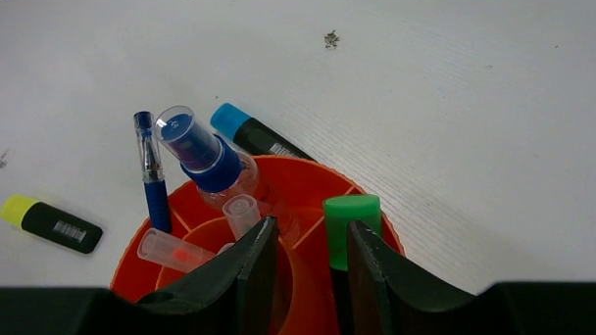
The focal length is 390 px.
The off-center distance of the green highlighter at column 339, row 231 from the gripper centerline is 0.012 meters right.
